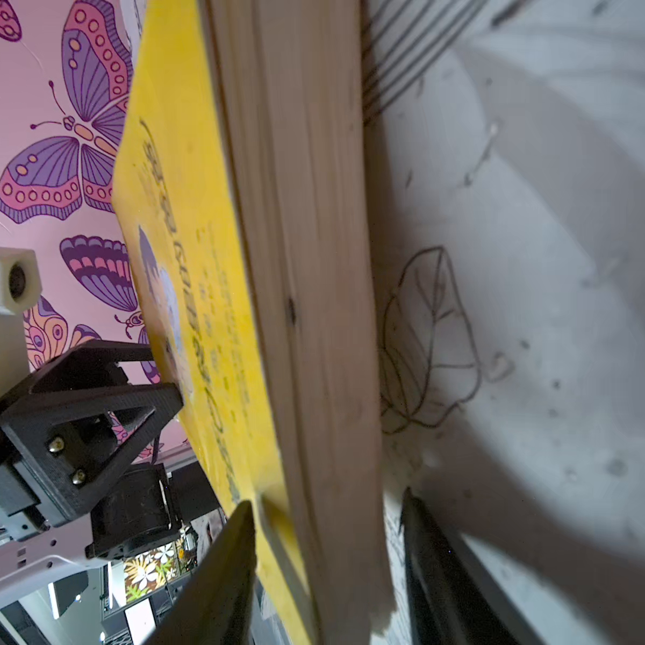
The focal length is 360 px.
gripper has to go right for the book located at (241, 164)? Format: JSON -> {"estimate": false}
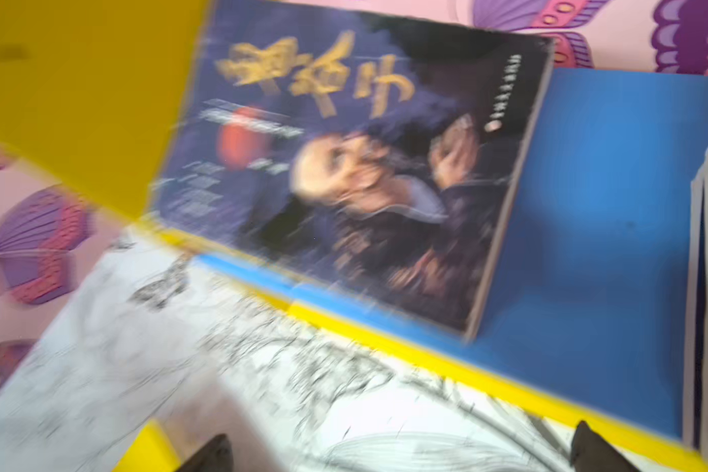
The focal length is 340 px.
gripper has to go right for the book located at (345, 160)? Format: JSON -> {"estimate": false}
